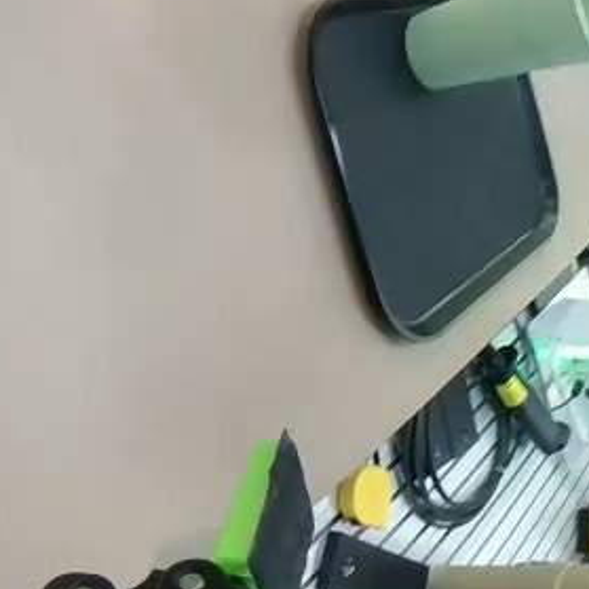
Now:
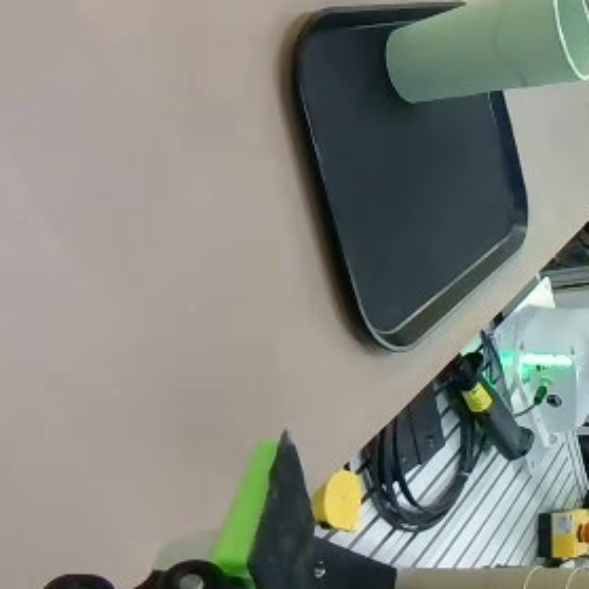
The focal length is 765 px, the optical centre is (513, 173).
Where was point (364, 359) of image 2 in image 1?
[386, 350]
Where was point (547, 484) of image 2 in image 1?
[587, 479]
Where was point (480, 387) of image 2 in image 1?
[514, 381]
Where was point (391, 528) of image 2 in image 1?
[424, 525]
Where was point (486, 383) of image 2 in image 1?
[521, 377]
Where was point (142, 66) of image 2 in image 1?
[149, 54]
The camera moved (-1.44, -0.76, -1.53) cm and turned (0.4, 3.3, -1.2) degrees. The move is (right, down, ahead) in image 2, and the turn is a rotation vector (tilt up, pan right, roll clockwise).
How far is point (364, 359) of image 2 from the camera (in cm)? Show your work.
Match in image 1: (386, 350)
Lens distortion: too large to triangulate
Depth ≈ 53.7 cm
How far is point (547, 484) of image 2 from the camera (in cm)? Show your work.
Match in image 1: (587, 479)
Lens distortion: too large to triangulate
Depth ≈ 114.9 cm
